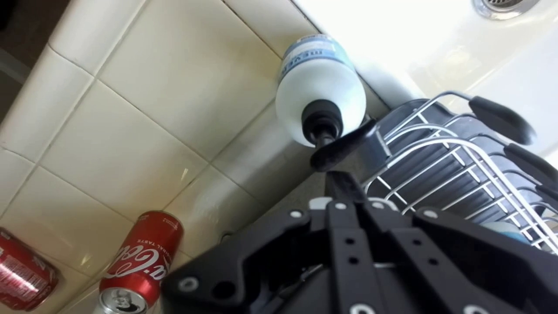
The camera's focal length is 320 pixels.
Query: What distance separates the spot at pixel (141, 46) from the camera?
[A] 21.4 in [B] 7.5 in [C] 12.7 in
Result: [C]
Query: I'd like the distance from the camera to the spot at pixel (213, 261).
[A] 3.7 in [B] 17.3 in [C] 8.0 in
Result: [A]
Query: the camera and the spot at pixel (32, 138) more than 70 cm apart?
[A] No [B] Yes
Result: [A]
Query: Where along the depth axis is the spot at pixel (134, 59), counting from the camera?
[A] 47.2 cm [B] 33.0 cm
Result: [B]
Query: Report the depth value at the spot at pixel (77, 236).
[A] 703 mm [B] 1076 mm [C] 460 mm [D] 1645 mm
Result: [C]
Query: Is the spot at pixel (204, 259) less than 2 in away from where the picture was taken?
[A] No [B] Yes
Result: [A]
